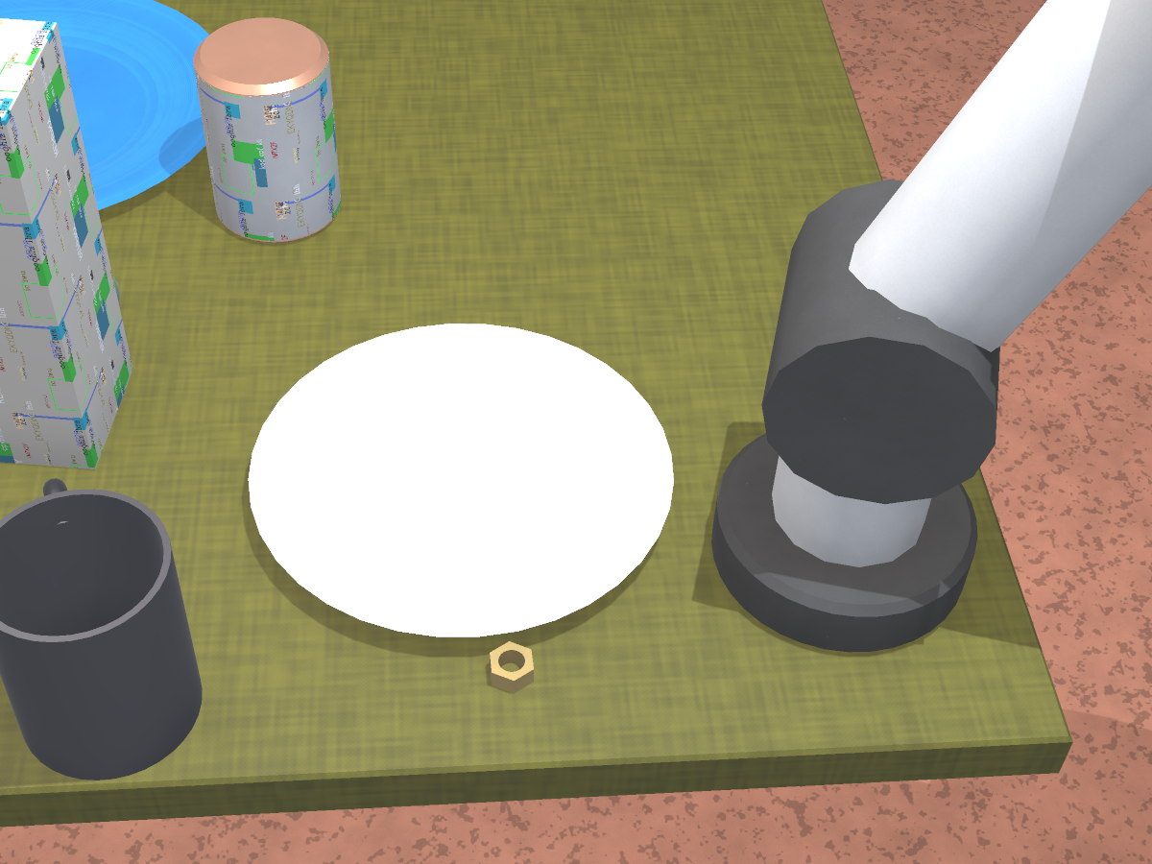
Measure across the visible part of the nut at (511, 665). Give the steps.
Actual span ≈ 2.3 cm
Endpoints: (511, 642), (511, 691)
Span in the image = 691 − 642 = 49 px
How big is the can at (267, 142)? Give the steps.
Actual span ≈ 12.6 cm
Endpoints: (257, 18), (276, 242)
Span in the image = √((276 − 257)² + (242 − 18)²) = 225 px
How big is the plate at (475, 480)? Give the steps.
Actual span ≈ 21.1 cm
Endpoints: (249, 480), (673, 480)
Span in the image = 673 − 249 = 424 px
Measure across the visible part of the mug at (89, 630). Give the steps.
Actual span ≈ 13.1 cm
Endpoints: (56, 478), (122, 775)
Span in the image = √((122 − 56)² + (775 − 478)²) = 304 px
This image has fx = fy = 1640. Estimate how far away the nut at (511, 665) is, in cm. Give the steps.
Distance from the camera = focal length × actual span ÷ span in the image = 1640 × 2.3 ÷ 49 = 77.0 cm
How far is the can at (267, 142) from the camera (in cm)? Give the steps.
Distance from the camera = focal length × actual span ÷ span in the image = 1640 × 12.6 ÷ 225 = 91.8 cm
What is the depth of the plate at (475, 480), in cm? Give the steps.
Distance from the camera = focal length × actual span ÷ span in the image = 1640 × 21.1 ÷ 424 = 81.6 cm
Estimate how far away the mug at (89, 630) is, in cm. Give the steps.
Distance from the camera = focal length × actual span ÷ span in the image = 1640 × 13.1 ÷ 304 = 70.7 cm
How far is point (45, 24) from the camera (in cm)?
72.8
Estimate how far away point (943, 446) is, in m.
0.676
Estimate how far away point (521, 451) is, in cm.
84.9
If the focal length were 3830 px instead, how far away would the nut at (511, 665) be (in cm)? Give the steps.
Distance from the camera = focal length × actual span ÷ span in the image = 3830 × 2.3 ÷ 49 = 179.8 cm
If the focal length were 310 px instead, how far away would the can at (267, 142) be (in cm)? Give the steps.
Distance from the camera = focal length × actual span ÷ span in the image = 310 × 12.6 ÷ 225 = 17.4 cm
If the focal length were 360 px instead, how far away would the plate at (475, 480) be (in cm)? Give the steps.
Distance from the camera = focal length × actual span ÷ span in the image = 360 × 21.1 ÷ 424 = 17.9 cm
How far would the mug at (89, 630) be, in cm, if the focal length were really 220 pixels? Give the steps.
Distance from the camera = focal length × actual span ÷ span in the image = 220 × 13.1 ÷ 304 = 9.5 cm
